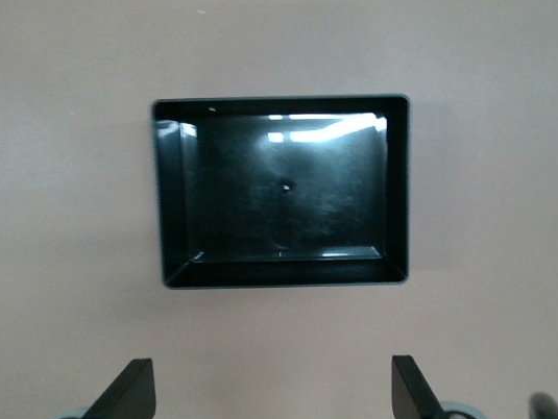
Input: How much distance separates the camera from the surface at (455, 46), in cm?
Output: 56.9
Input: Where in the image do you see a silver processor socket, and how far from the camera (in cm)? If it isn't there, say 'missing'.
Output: missing
